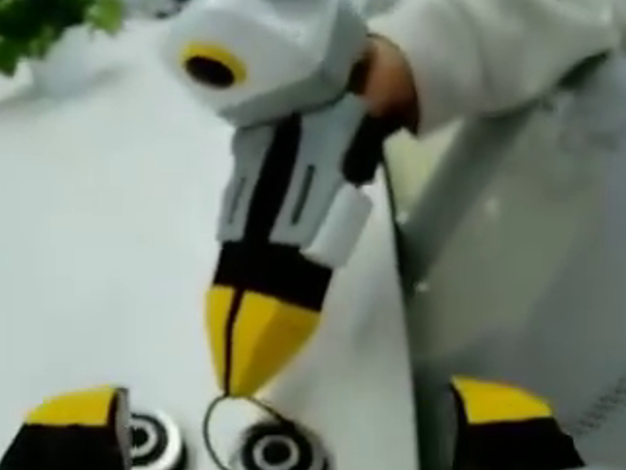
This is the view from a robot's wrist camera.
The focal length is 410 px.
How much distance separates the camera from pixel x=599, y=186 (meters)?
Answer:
0.190
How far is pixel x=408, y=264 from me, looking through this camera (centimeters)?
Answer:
32.9
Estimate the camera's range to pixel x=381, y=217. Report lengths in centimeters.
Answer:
35.2
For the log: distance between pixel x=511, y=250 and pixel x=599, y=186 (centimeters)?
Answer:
7.2
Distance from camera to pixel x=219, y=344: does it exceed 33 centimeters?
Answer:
No
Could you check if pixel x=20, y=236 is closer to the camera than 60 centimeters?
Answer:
Yes
